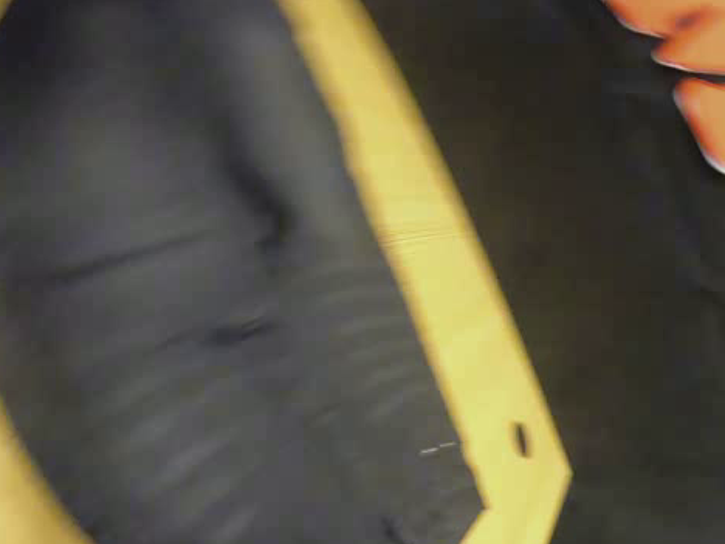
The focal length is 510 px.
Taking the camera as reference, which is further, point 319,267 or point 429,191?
point 429,191

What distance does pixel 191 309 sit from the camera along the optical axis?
252 mm

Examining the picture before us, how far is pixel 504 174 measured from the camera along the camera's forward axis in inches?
25.87

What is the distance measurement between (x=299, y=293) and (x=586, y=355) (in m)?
0.464

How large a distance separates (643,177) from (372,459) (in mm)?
502

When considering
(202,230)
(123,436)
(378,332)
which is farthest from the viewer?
(378,332)

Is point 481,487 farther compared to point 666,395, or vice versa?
point 666,395

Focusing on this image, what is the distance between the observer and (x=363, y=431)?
1.048ft

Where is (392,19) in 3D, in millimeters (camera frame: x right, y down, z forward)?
(24, -495, 743)

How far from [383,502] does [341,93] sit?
1.560 ft

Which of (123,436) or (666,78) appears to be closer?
(123,436)

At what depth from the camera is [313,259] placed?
1.162ft

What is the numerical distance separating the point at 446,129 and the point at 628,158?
0.261m

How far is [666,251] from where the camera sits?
535 mm

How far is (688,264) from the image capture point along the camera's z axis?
519 mm

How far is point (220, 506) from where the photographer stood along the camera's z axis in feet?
0.689

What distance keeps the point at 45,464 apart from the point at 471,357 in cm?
43.7

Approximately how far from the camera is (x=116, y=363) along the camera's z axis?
0.685ft

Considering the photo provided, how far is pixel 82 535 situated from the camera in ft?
0.513

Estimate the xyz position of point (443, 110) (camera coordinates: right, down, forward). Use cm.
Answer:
(10.7, -27.7, 69.9)

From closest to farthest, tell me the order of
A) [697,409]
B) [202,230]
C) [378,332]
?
[202,230] → [378,332] → [697,409]

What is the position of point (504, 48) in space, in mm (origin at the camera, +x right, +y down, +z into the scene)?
(178, -379, 633)

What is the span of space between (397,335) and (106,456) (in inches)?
10.51
